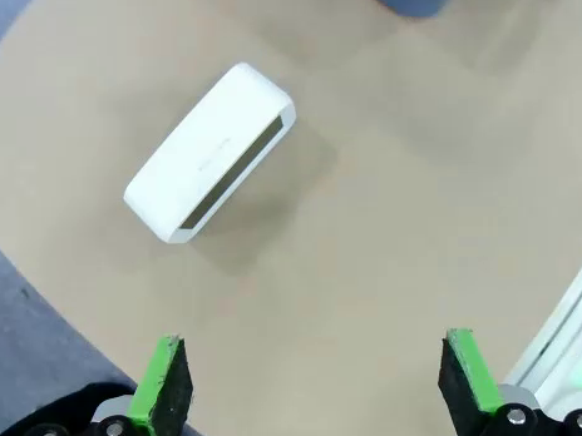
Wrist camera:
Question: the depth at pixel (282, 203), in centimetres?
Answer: 36.8 cm

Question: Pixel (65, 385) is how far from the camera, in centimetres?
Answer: 129.1 cm

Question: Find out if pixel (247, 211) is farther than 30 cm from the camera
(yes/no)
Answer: yes

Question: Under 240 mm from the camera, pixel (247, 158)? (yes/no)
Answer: no

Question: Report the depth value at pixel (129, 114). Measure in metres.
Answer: 0.376 m

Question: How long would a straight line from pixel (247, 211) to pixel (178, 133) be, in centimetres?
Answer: 9.4 cm

